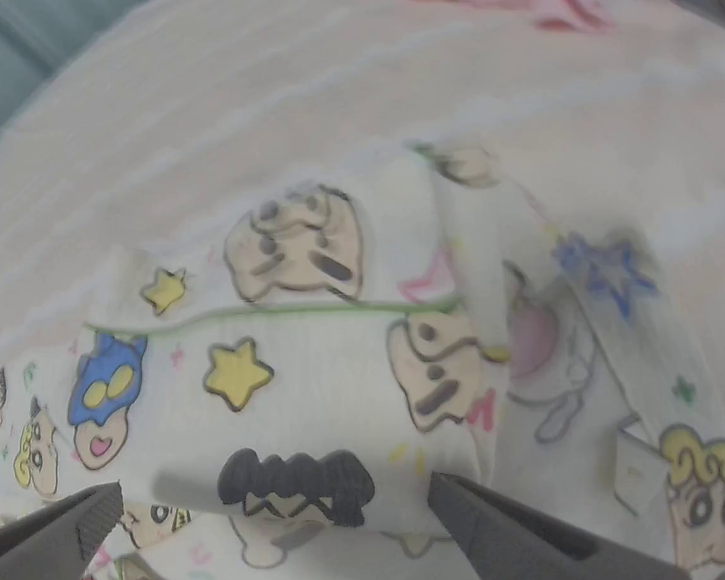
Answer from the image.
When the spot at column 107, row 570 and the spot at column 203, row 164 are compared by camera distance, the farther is the spot at column 203, row 164.
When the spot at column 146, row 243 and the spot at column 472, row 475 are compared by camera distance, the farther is the spot at column 146, row 243.
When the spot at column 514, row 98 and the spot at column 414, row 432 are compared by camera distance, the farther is the spot at column 514, row 98.
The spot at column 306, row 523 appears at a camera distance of 85 mm.
